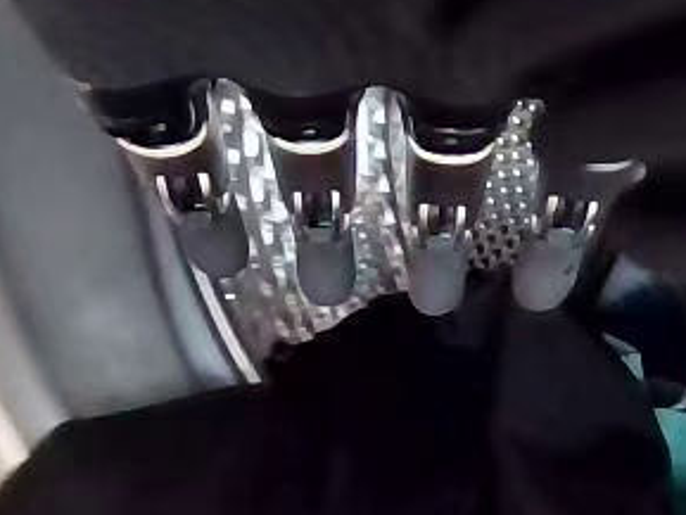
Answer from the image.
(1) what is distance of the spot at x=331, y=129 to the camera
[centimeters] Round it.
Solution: About 12 cm.
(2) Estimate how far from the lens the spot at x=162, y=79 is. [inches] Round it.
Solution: About 3 in.
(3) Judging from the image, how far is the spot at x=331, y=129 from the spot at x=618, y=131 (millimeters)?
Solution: About 63 mm.
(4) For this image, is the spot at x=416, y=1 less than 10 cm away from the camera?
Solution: Yes.
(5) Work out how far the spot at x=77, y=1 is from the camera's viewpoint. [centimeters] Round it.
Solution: About 7 cm.
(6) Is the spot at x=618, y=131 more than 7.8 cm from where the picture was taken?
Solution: No.
